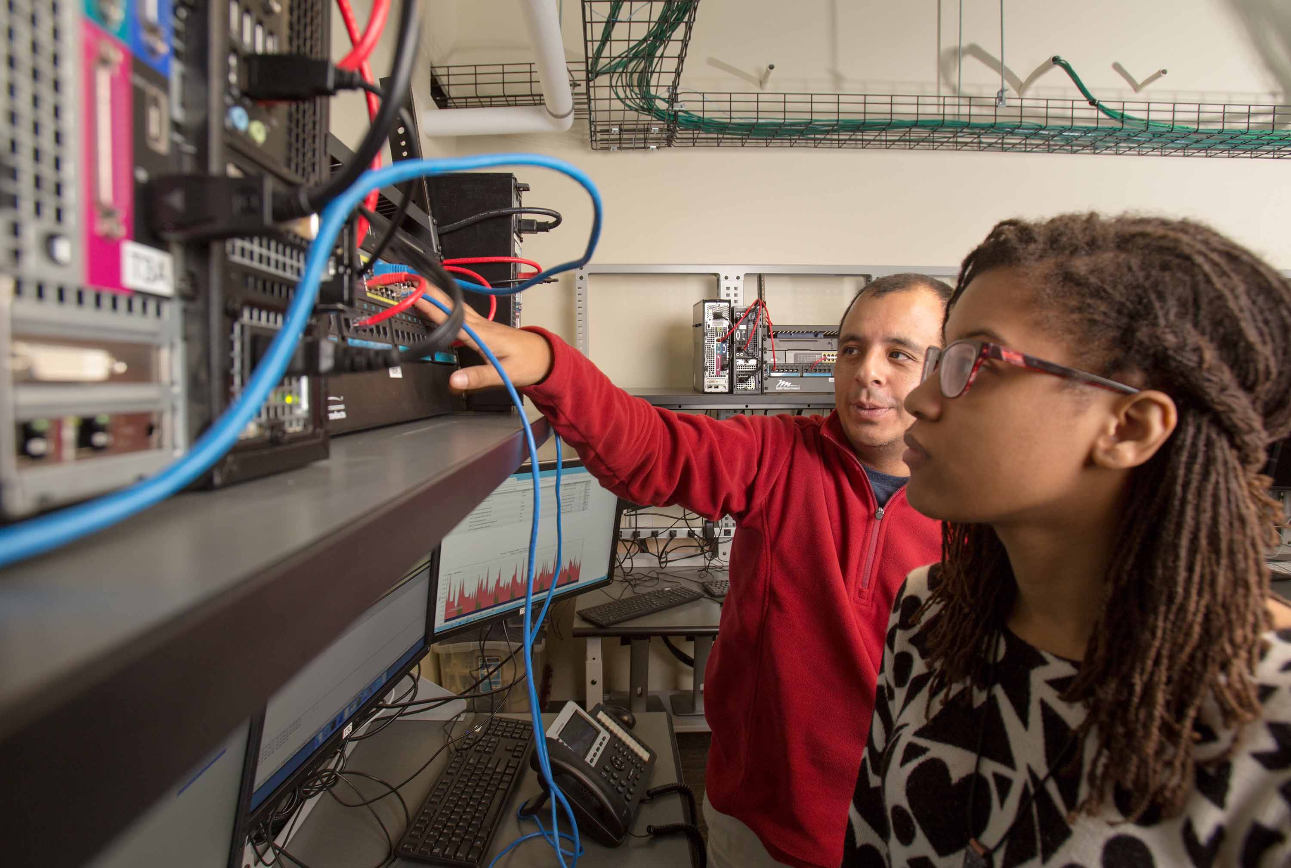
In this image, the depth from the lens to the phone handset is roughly 104 cm.
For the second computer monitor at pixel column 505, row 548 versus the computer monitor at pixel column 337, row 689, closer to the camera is the computer monitor.
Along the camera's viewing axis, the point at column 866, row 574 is 114 cm out.
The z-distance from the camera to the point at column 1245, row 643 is 67 cm.
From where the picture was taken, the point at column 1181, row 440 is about 70 cm away.
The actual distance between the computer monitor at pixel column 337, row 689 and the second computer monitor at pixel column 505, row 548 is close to 51 cm.
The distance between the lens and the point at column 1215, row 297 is 69 cm.
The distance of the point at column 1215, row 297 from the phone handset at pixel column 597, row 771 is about 94 cm.
